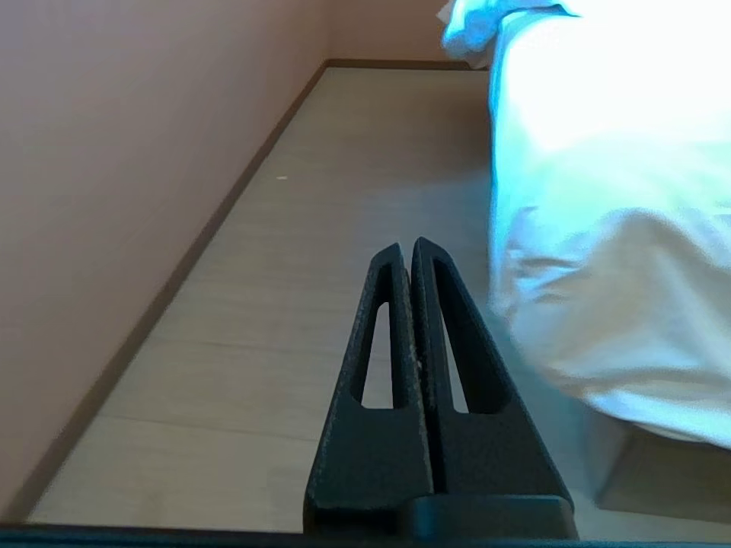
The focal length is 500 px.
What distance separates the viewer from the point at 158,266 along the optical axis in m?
1.12

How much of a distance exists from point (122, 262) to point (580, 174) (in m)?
0.86

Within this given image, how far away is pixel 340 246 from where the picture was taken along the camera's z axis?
1.33 meters

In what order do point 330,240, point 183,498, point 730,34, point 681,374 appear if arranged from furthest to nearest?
point 330,240
point 183,498
point 730,34
point 681,374

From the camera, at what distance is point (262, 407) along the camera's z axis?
933 mm

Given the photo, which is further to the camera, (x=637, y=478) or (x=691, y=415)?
(x=637, y=478)

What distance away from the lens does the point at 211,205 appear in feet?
4.46

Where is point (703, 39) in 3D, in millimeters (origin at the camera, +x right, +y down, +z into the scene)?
(449, -310, 663)

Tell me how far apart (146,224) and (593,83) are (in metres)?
0.88

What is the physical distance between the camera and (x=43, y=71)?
0.76m

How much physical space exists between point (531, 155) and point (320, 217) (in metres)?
0.96

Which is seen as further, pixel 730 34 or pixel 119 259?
pixel 119 259

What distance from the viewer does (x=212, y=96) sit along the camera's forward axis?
4.321 ft

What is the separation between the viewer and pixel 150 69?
3.402 ft

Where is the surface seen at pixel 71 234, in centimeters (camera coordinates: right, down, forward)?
(-49.7, -6.6, 84.1)

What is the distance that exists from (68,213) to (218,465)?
495 mm

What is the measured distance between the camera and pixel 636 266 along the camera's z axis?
45.1cm

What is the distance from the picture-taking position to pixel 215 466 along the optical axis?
2.776ft

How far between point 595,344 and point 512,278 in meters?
0.11

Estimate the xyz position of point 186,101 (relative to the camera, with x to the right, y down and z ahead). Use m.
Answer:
(-0.425, -0.411, 1.193)

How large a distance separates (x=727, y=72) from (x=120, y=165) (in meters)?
0.97

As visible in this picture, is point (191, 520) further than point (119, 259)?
No

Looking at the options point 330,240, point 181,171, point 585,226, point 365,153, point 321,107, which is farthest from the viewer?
point 321,107
